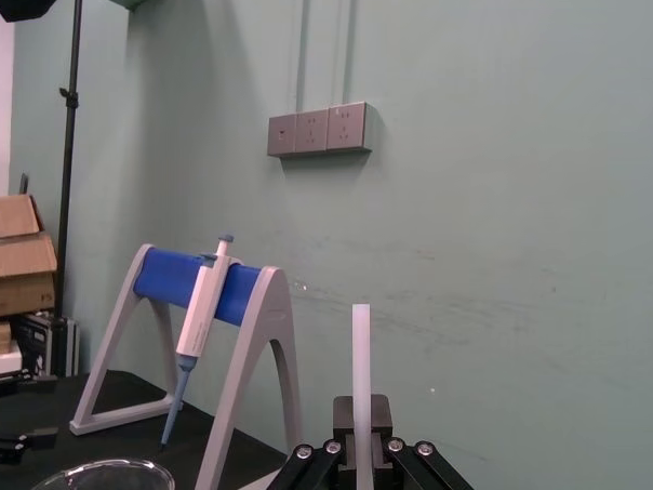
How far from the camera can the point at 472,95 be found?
718 mm

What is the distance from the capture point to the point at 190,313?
48.5 cm

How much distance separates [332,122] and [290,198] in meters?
0.203

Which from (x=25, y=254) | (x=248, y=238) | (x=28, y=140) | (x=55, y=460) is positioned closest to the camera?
(x=55, y=460)

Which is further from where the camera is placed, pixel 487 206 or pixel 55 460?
pixel 487 206

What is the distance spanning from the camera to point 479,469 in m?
0.685

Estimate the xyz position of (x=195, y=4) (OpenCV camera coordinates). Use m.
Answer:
(-0.375, -0.687, 1.231)

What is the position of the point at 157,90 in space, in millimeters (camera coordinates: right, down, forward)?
(-529, -484, 1346)

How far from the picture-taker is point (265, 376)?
0.995 metres

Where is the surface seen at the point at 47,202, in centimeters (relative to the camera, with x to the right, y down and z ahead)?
(-127.4, -19.2, 195.7)

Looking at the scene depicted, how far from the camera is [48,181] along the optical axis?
195.3 cm

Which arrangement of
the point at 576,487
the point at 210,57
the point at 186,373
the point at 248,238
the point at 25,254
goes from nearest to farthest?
the point at 186,373 → the point at 576,487 → the point at 248,238 → the point at 210,57 → the point at 25,254

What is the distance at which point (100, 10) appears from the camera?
1.608 m

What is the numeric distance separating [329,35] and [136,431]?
0.829m

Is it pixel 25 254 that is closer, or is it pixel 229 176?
pixel 229 176

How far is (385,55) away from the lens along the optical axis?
82.6cm

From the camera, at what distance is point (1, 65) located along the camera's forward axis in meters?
2.228

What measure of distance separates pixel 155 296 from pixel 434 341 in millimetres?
465

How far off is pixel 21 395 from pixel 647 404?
95.5 centimetres

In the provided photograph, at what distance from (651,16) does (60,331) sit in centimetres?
135.1

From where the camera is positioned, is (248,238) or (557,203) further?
(248,238)

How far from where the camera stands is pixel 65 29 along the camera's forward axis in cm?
185.3

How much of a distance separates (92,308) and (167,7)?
107.8 cm
